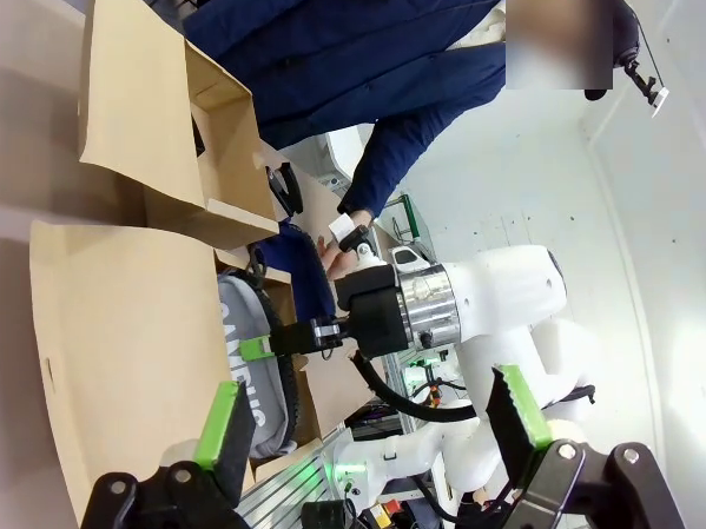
Q: Distance of the spot at pixel x=634, y=395 relative to the spot at pixel x=45, y=30 in millimetres?
A: About 4060 millimetres.
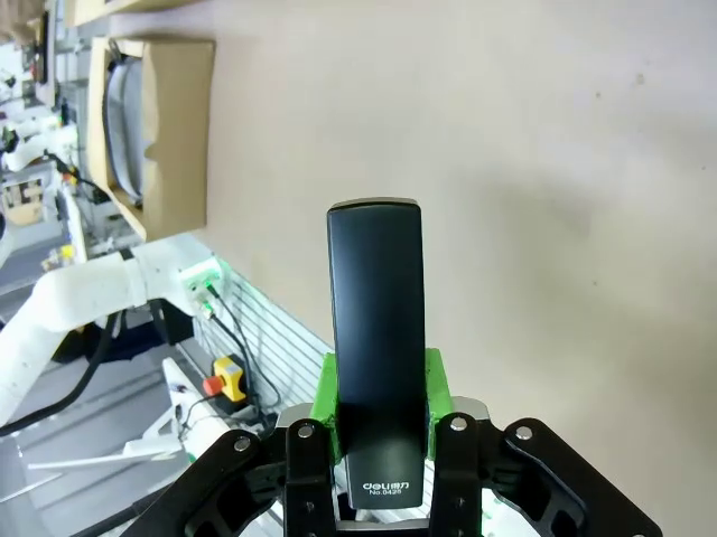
Q: Distance of the stapler near x=378, y=324 relative to the spot at pixel x=631, y=37 in millimetres?
A: About 191 millimetres.
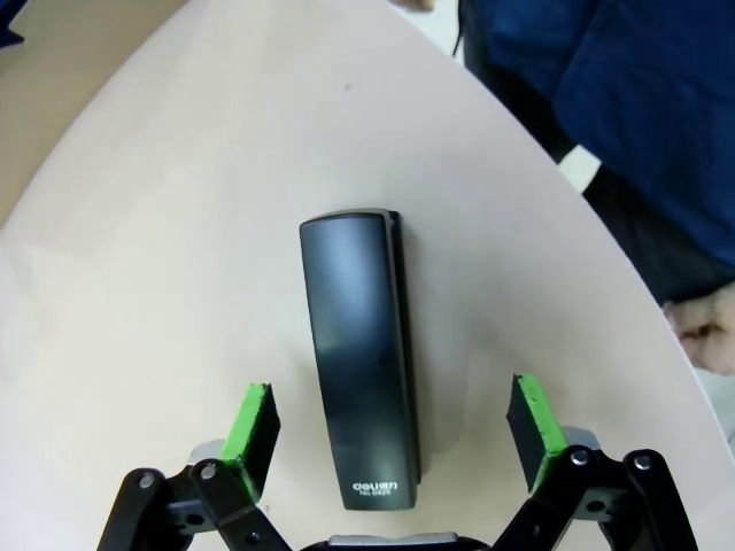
Q: Distance of the black stapler near x=358, y=346 relative to the spot at pixel x=60, y=214 in millimetres?
A: About 201 millimetres.
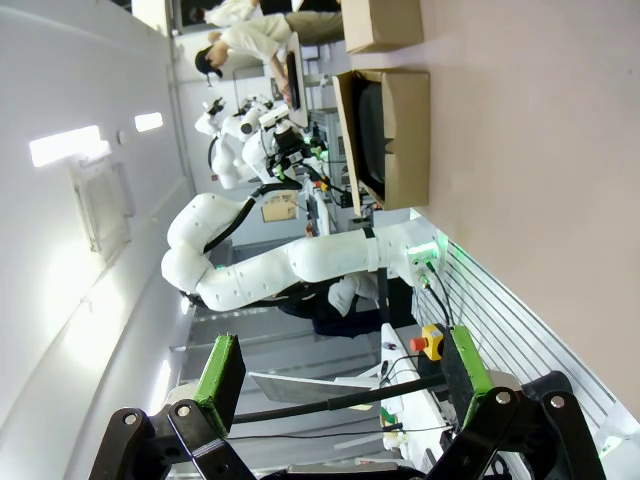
Q: Distance of the spot at pixel x=197, y=105 relative to the spot at pixel x=100, y=30 in millimetres?
A: About 2576 millimetres.
